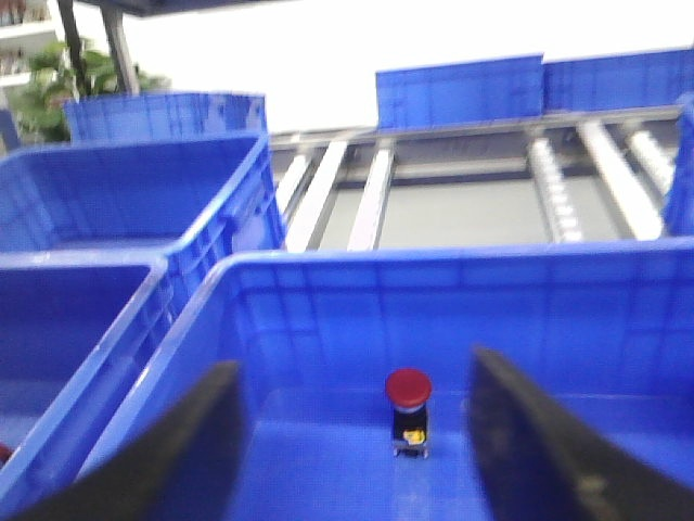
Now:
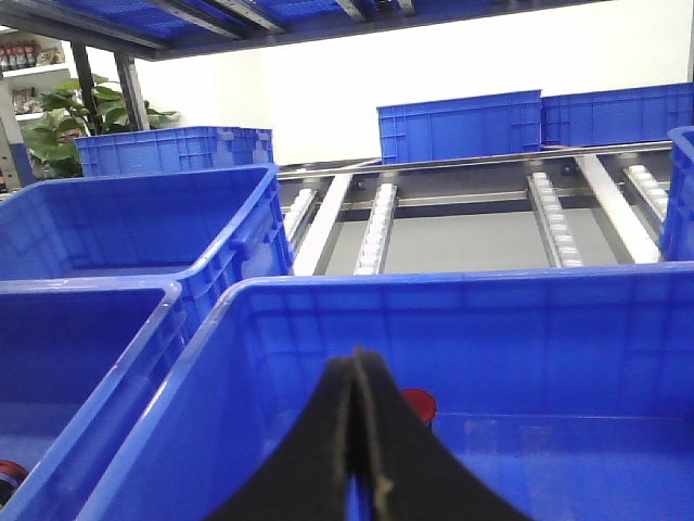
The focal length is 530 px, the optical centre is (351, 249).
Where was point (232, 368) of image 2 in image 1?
[221, 347]
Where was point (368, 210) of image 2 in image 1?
[363, 180]
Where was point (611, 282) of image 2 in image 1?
[615, 260]
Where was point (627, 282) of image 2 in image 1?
[630, 260]
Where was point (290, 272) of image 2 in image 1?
[282, 246]
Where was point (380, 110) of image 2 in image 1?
[378, 75]
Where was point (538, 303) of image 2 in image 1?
[539, 281]
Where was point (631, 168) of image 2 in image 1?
[633, 138]
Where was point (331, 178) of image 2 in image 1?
[325, 147]
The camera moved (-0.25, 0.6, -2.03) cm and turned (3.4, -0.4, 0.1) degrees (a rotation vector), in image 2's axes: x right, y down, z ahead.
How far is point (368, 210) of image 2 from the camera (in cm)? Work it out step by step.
Match in image 1: (363, 180)
Lens distortion: small
Without the rotation = (363, 180) rotated by (-3.4, 0.4, -0.1) degrees = (367, 212)
Shift in y = 212 - 210 = 2 px, too small to triangulate
Depth ≈ 108.8 cm
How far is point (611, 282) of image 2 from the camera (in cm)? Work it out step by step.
Match in image 1: (615, 260)
Lens distortion: small
Without the rotation = (615, 260) rotated by (-3.4, 0.4, -0.1) degrees = (620, 291)
Shift in x = 620 - 611 = 9 px, too small to triangulate
Depth ≈ 42.2 cm
